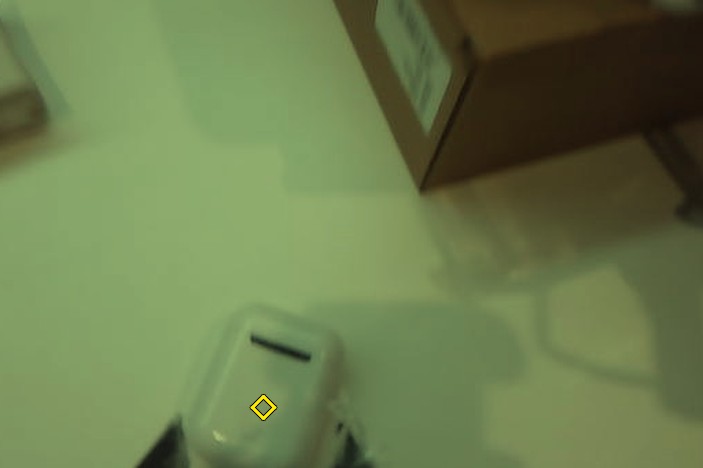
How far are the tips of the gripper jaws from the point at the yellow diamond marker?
I estimate 0.122 m.
